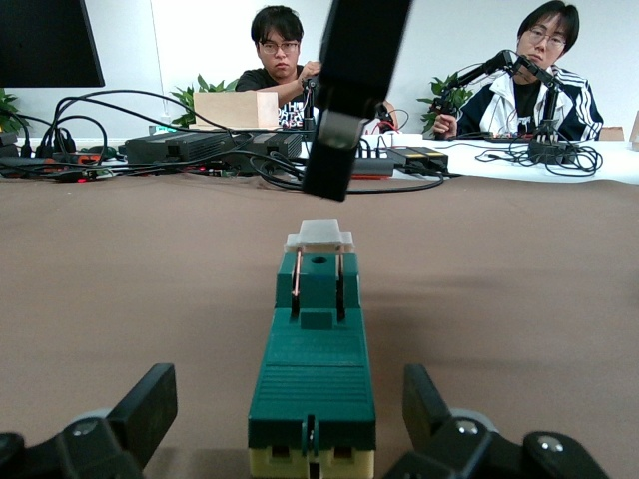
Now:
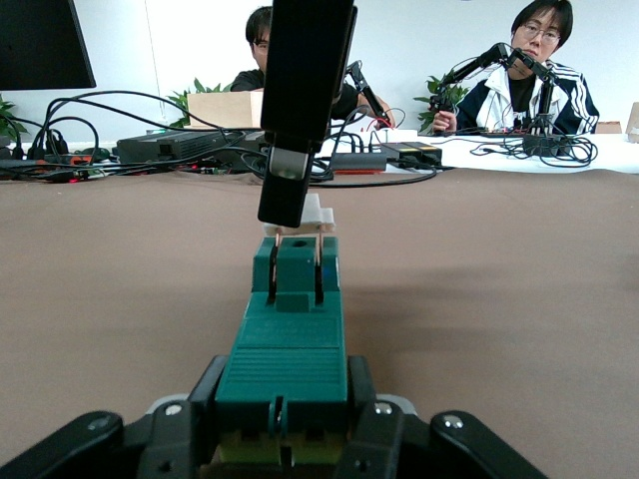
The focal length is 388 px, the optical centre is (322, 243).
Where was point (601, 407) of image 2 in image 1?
[616, 428]
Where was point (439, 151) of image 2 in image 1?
[446, 157]
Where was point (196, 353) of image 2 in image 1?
[215, 364]
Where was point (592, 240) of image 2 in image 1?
[601, 255]
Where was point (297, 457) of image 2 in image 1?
[325, 473]
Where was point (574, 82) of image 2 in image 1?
[579, 88]
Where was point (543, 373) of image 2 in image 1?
[557, 392]
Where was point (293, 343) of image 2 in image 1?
[317, 361]
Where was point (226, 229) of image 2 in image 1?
[237, 234]
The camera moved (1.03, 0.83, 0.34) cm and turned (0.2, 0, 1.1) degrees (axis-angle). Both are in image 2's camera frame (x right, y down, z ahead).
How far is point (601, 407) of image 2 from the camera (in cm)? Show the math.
Same point in image 1: (616, 428)
Lens distortion: small
With the camera's turn undone = (616, 428) rotated by (-0.2, 0, -1.1) degrees = (620, 424)
Parallax in x = 620 - 601 = 19 px
Pixels from centre = 620 - 322 = 298 px
Depth = (focal length * move right - pixels from centre * move ahead) / parallax = (388 * 1.03 - 298 * 0.34) / 19 = (399.64 - 101.32) / 19 = 298.32 / 19 = 15.7 cm
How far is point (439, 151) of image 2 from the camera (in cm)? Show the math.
Same point in image 1: (446, 157)
Lens distortion: small
With the camera's turn undone = (446, 157) rotated by (-0.2, 0, -1.1) degrees = (444, 156)
Parallax in x = 444 - 439 = 5 px, too small to triangulate
Depth by eye ≈ 73.1 cm
